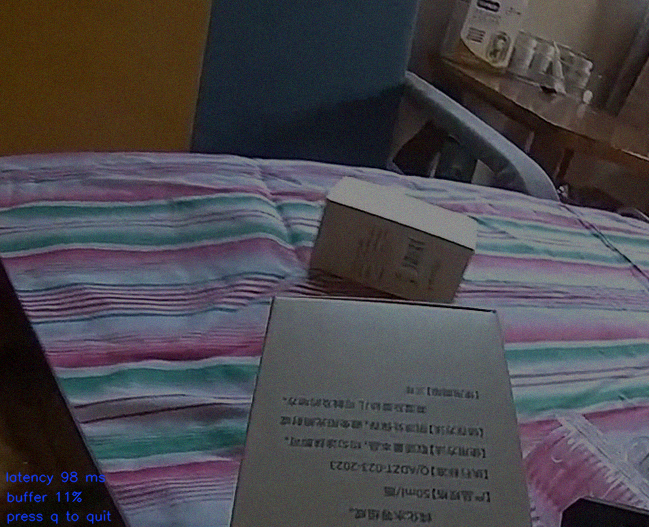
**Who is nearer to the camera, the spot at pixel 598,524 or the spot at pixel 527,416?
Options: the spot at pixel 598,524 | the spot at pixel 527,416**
the spot at pixel 598,524

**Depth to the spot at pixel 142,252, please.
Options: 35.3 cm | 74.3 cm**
35.3 cm

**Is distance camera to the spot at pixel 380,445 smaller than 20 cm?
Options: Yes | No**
Yes

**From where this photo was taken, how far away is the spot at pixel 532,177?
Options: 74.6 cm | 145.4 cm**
74.6 cm

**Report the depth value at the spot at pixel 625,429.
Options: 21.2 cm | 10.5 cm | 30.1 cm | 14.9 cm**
30.1 cm

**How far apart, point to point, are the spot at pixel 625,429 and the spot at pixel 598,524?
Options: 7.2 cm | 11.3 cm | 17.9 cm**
17.9 cm

